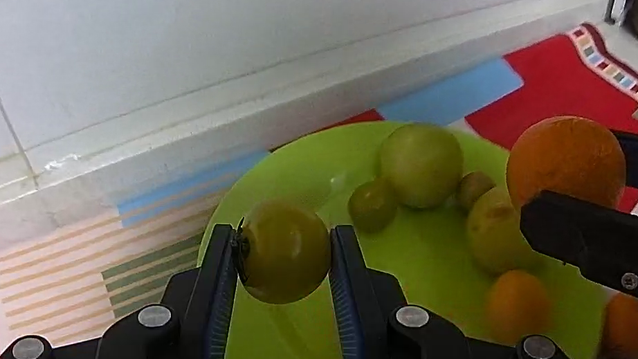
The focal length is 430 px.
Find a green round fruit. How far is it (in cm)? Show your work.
Position in the image: (286, 251)
Endpoints: (244, 252), (330, 250)
Apparent size = √((330 − 244)² + (252 − 250)²) = 86 px
Actual size ≈ 2.2 cm
Distance = focal length × actual size ÷ apparent size = 430 × 2.2 ÷ 86 = 11.0 cm
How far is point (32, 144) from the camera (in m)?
0.217
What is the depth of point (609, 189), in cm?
9.6
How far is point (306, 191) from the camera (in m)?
0.250
